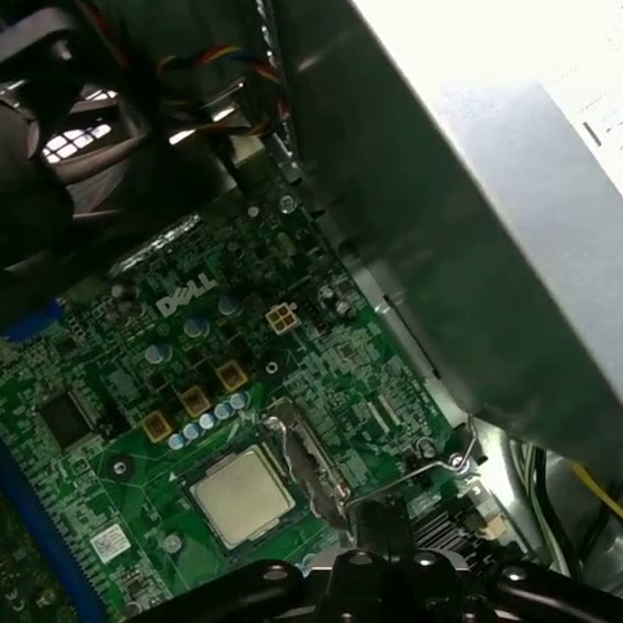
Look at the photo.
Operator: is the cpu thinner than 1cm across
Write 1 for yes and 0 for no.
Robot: 0
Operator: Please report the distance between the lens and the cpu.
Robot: approximately 20.7cm
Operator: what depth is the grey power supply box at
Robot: approximately 8.1cm
